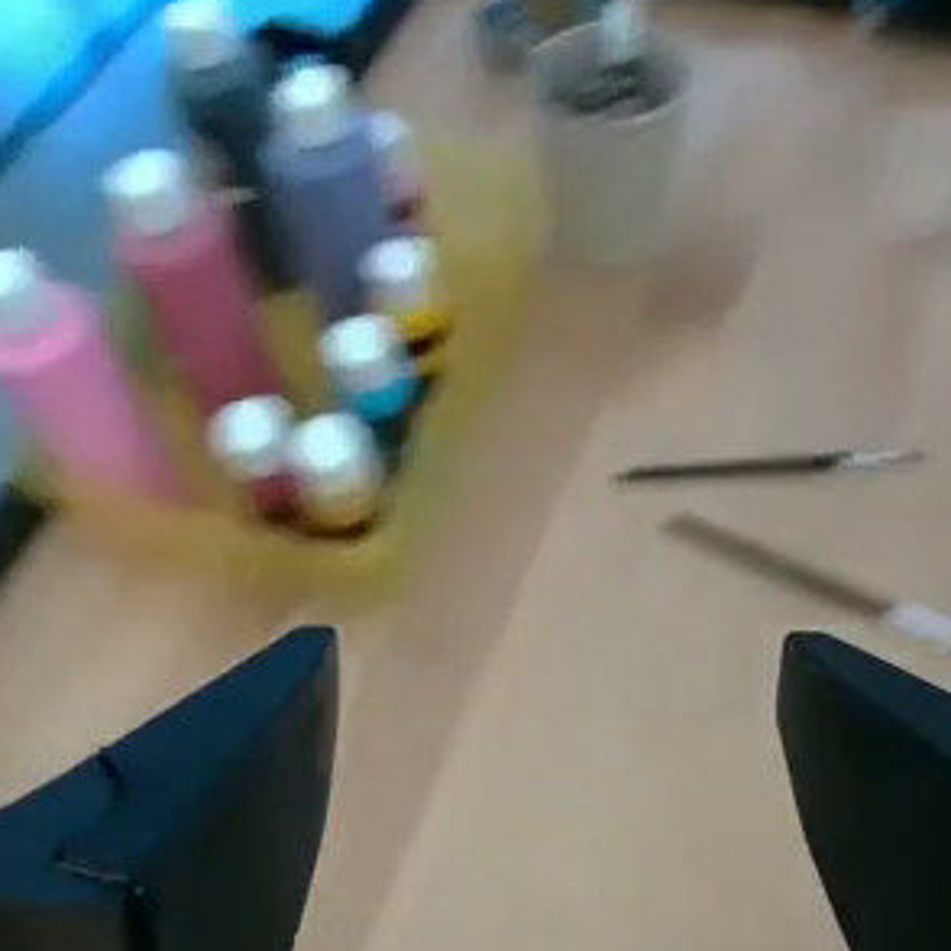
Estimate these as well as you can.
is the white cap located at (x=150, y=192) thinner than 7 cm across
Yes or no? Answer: Yes
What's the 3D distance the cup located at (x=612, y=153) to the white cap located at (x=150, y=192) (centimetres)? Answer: 22.2 cm
